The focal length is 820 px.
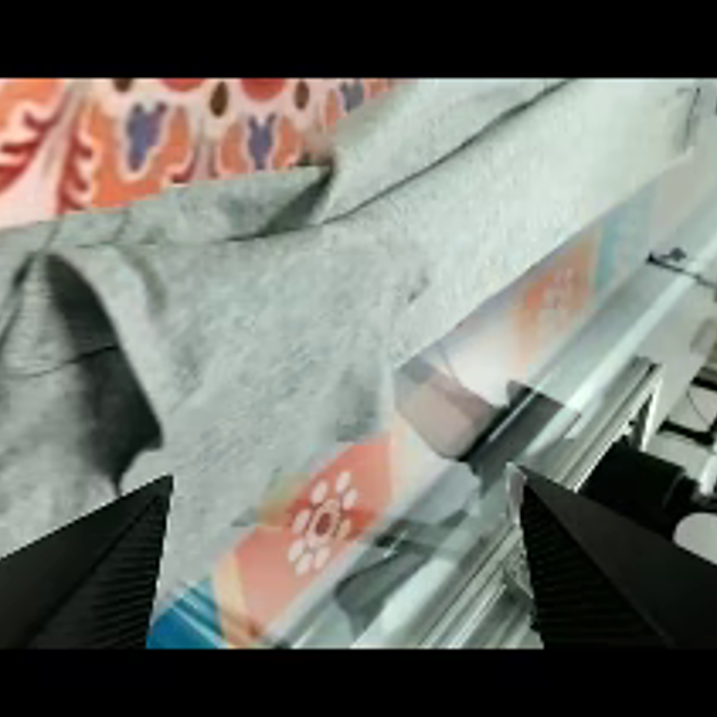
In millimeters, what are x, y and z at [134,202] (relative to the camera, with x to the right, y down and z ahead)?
(-79, -55, 286)

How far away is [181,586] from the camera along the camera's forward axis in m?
0.38

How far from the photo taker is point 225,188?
317mm

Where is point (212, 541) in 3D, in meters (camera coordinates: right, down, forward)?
(-0.070, 0.088, 0.389)

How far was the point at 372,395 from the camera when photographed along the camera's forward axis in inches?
17.19

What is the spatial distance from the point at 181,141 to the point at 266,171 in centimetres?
4.6

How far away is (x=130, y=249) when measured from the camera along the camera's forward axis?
0.29 metres

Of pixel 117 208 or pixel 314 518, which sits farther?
pixel 314 518

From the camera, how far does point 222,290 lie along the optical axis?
12.50 inches

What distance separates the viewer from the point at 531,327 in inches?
25.51

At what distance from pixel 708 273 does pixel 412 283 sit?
70.3cm

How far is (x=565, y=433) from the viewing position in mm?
760

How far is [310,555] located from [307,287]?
0.633 ft

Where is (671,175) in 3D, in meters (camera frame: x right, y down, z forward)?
(0.303, -0.178, 0.802)

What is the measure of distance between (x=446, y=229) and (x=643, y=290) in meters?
0.45

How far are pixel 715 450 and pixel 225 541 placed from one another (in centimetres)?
162.8

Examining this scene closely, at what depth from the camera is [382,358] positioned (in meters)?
0.43

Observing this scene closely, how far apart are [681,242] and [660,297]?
91 millimetres

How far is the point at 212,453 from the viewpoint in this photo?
13.96 inches

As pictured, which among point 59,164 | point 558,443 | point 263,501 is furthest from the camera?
point 558,443

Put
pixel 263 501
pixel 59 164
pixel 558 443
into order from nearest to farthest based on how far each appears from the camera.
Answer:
1. pixel 59 164
2. pixel 263 501
3. pixel 558 443

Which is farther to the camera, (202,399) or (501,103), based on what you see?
(501,103)

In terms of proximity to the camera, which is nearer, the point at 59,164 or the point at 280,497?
the point at 59,164
